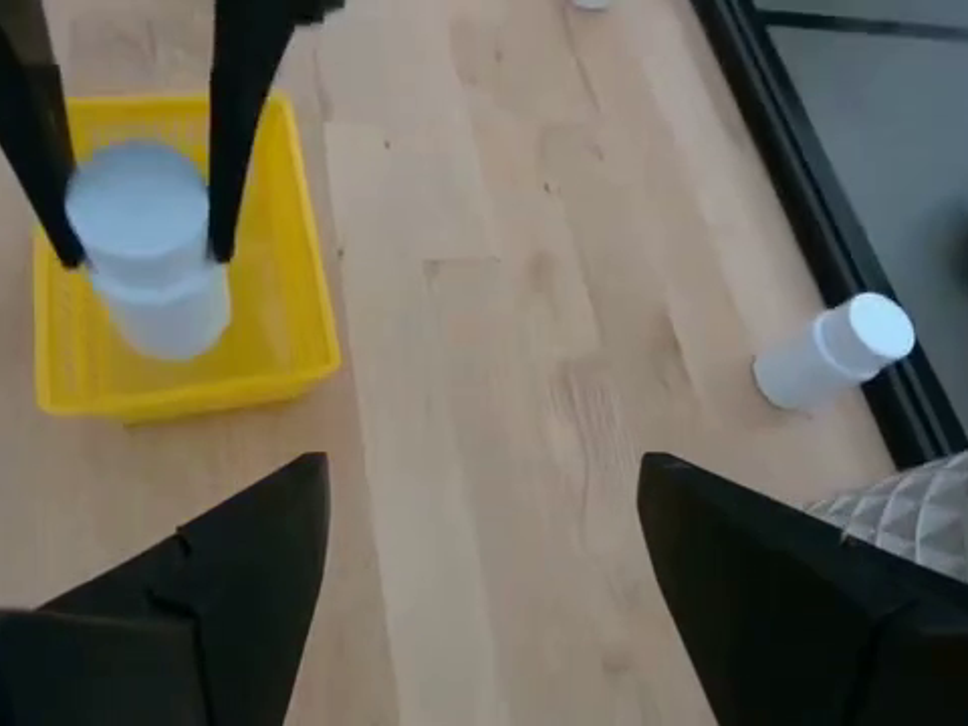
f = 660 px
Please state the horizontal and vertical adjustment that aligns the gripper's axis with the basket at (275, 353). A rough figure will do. left 8 cm, down 5 cm
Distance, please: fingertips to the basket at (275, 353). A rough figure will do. ~23 cm
